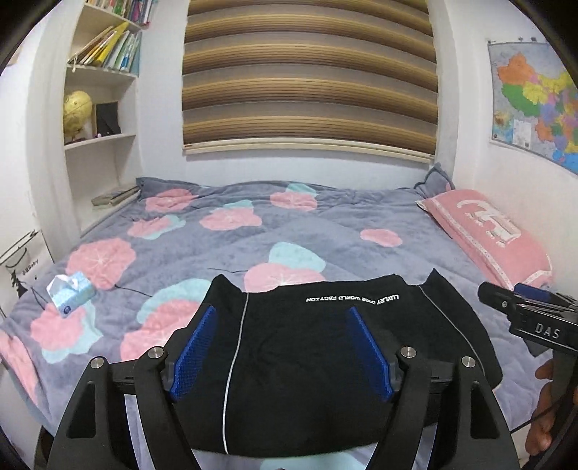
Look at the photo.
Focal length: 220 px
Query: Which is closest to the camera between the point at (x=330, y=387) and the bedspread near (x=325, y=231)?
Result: The point at (x=330, y=387).
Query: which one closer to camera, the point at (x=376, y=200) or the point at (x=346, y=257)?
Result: The point at (x=346, y=257).
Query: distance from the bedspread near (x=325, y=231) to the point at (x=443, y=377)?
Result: Around 724 mm.
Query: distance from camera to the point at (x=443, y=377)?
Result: Around 59 mm.
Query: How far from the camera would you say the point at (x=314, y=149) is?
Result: Around 1040 mm.
